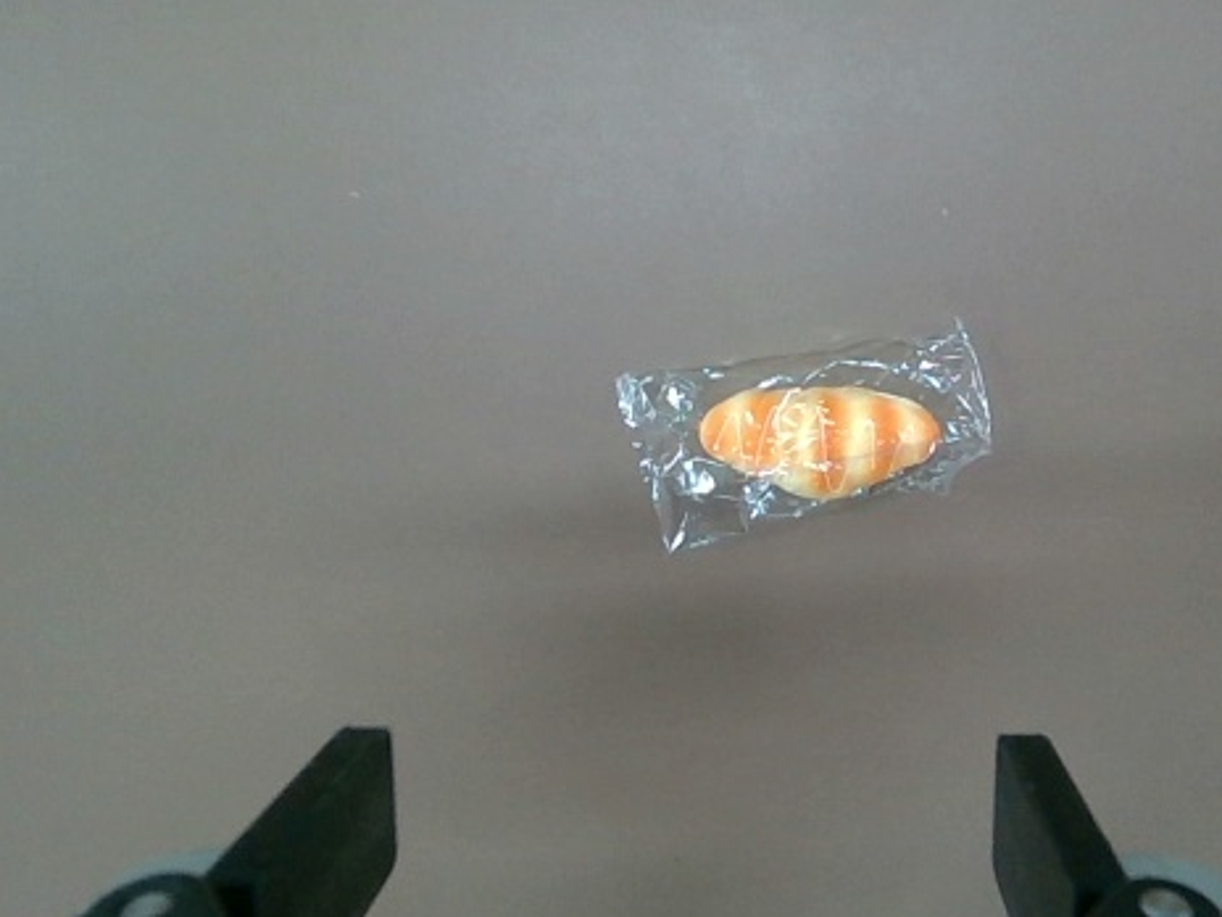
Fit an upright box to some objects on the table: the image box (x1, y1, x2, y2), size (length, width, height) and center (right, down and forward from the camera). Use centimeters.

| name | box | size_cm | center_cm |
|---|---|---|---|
| plastic wrapped bread | [616, 321, 990, 551] | [20.3, 10.0, 2.9] | [11.2, -1.1, 56.4] |

